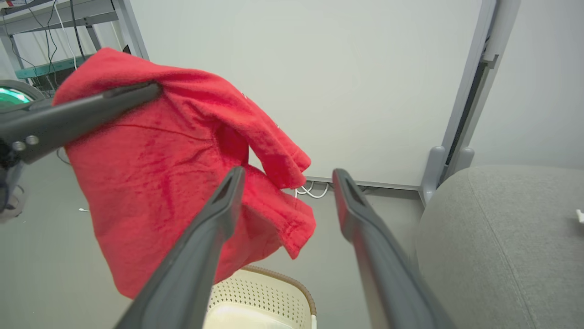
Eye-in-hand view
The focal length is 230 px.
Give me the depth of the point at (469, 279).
Around 29.6 cm.
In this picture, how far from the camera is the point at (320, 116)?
Around 72.7 cm.
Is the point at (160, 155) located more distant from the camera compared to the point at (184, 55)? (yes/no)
No.
